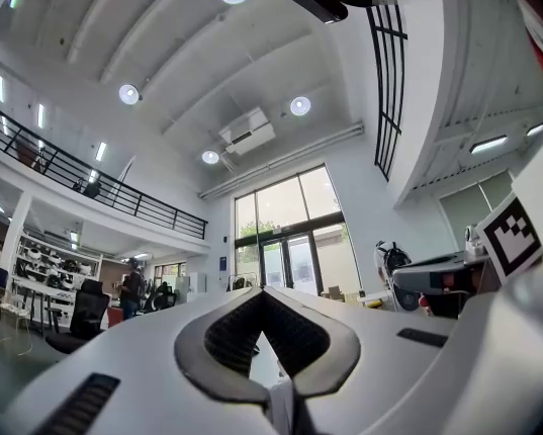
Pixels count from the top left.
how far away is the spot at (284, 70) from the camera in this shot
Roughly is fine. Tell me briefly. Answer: Roughly 11ft.
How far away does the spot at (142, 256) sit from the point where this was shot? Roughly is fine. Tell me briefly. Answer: Around 17ft.
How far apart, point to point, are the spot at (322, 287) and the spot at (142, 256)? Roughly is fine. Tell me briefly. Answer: Estimated: 23ft.
